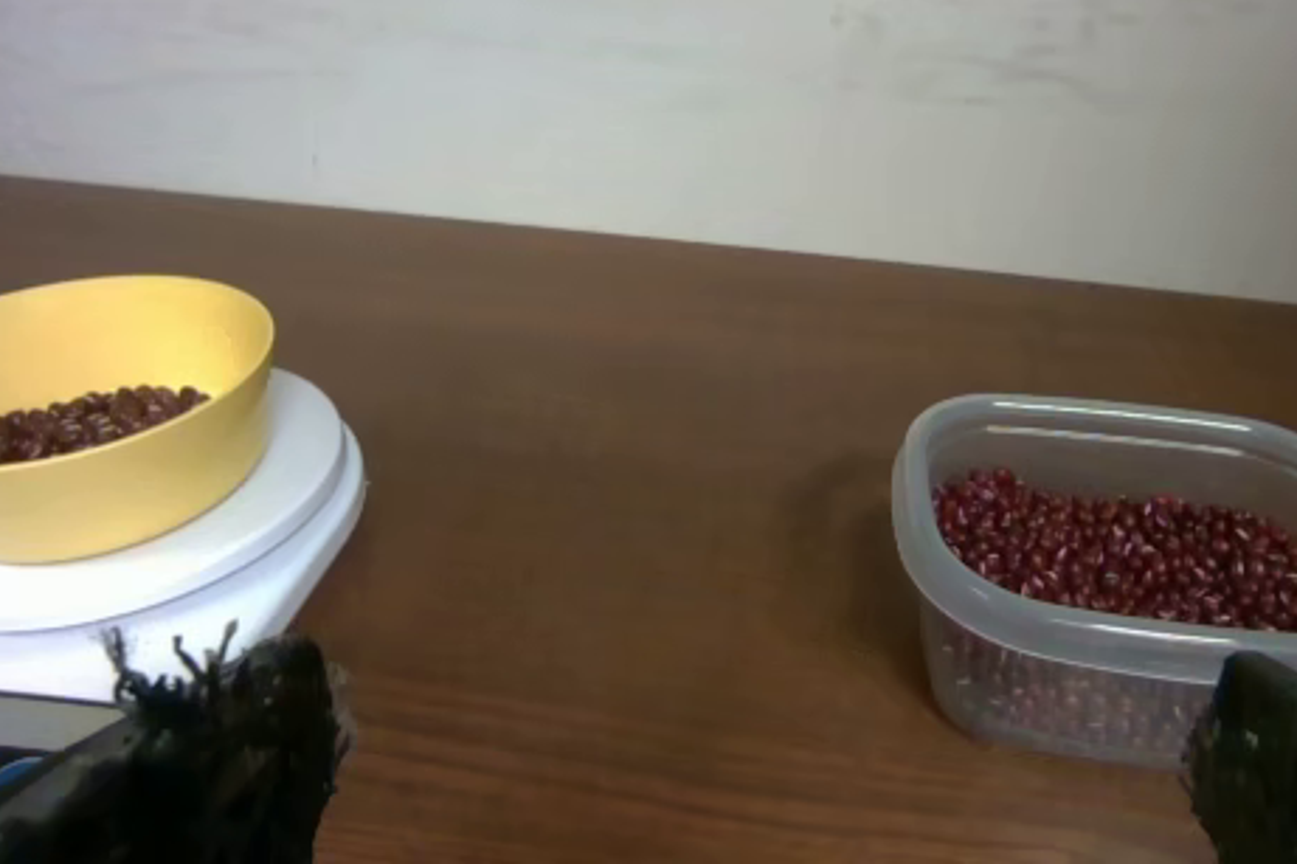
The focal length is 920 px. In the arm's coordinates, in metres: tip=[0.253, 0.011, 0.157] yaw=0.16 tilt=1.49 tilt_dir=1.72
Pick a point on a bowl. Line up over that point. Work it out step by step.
Bowl: pixel (80, 496)
Where the gripper would land: below the image
Offset right in the image ~ -0.195 m
Offset up in the image ~ 0.139 m
Image right, in the arm's axes = (cos(yaw), sin(yaw)) = (cos(0.16), sin(0.16)) = (0.987, 0.159)
Image up, in the arm's axes = (-sin(yaw), cos(yaw)) = (-0.159, 0.987)
Move = offset right * image right + offset up * image up = -0.195 * (0.987, 0.159) + 0.139 * (-0.159, 0.987) = (-0.215, 0.106) m
New position = tip + move = (0.253, 0.011) + (-0.215, 0.106) = (0.038, 0.117) m
Distance to move = sqrt((-0.215)**2 + 0.106**2) = 0.240 m
Lined up to begin with (within 0.02 m)? 0.240 >= 0.02, so no
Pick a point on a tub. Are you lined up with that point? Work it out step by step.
Tub: pixel (1166, 679)
Where the gripper would land: below the image
Offset right in the image ~ 0.107 m
Offset up in the image ~ 0.100 m
Image right, in the arm's axes = (cos(yaw), sin(yaw)) = (cos(0.16), sin(0.16)) = (0.987, 0.159)
Image up, in the arm's axes = (-sin(yaw), cos(yaw)) = (-0.159, 0.987)
Move = offset right * image right + offset up * image up = 0.107 * (0.987, 0.159) + 0.100 * (-0.159, 0.987) = (0.090, 0.116) m
New position = tip + move = (0.253, 0.011) + (0.090, 0.116) = (0.343, 0.127) m
Distance to move = sqrt(0.090**2 + 0.116**2) = 0.147 m
Lined up (within 0.02 m)? 0.147 >= 0.02, so no
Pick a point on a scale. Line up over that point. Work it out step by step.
Scale: pixel (240, 541)
Where the gripper would land: below the image
Offset right in the image ~ -0.169 m
Offset up in the image ~ 0.161 m
Image right, in the arm's axes = (cos(yaw), sin(yaw)) = (cos(0.16), sin(0.16)) = (0.987, 0.159)
Image up, in the arm's axes = (-sin(yaw), cos(yaw)) = (-0.159, 0.987)
Move = offset right * image right + offset up * image up = -0.169 * (0.987, 0.159) + 0.161 * (-0.159, 0.987) = (-0.192, 0.132) m
New position = tip + move = (0.253, 0.011) + (-0.192, 0.132) = (0.061, 0.143) m
Distance to move = sqrt((-0.192)**2 + 0.132**2) = 0.233 m
Lined up to begin with (within 0.02 m)? 0.233 >= 0.02, so no
